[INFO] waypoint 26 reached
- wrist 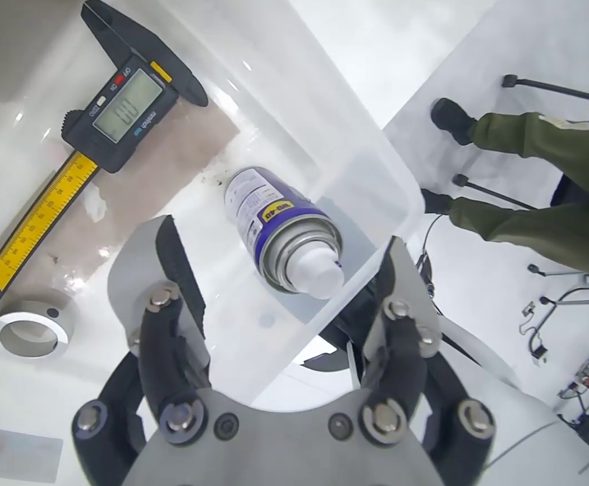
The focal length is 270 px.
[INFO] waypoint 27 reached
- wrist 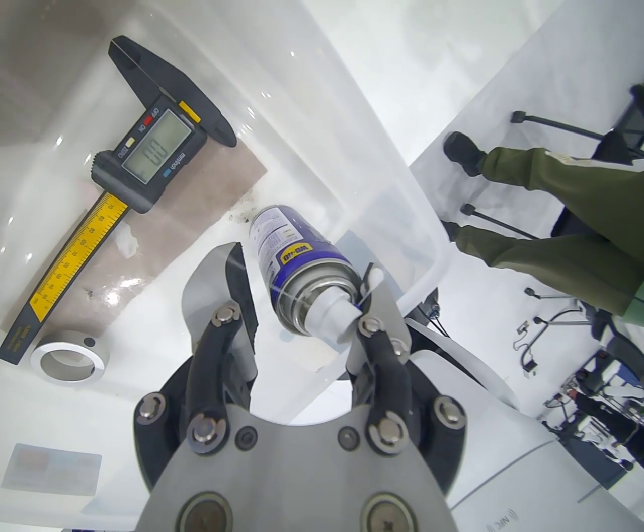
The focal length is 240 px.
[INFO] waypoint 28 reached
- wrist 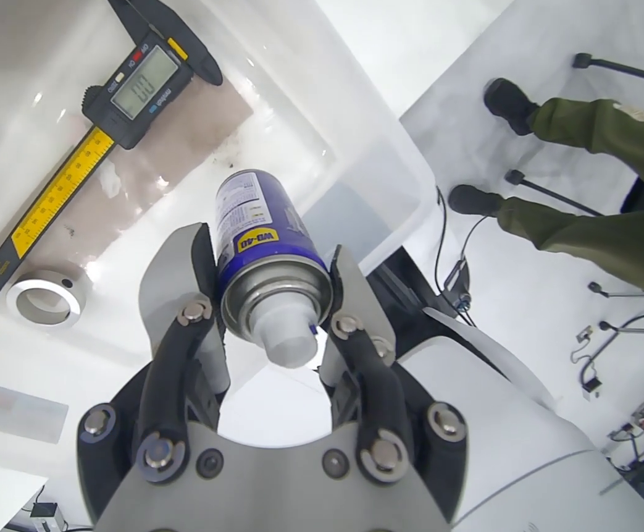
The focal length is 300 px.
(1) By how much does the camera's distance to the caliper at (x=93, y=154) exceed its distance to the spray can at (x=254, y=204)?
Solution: 2.5 centimetres
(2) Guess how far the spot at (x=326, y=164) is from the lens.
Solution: 22.5 centimetres
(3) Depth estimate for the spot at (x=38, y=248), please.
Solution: 17.8 centimetres
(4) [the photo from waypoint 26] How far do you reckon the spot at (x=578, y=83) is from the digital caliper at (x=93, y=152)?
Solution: 211.9 centimetres
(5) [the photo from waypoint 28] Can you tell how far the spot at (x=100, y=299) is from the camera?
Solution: 21.6 centimetres
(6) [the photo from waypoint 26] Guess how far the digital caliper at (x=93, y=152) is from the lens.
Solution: 14.3 centimetres
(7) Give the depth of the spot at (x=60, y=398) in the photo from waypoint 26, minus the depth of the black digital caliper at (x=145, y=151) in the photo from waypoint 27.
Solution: 9.9 centimetres
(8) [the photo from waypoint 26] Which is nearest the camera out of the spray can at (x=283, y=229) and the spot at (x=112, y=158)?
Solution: the spray can at (x=283, y=229)
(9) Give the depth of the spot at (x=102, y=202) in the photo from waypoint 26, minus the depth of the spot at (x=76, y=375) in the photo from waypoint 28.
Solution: -7.7 centimetres
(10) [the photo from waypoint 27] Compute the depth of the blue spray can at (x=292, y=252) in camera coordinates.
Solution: 11.6 centimetres
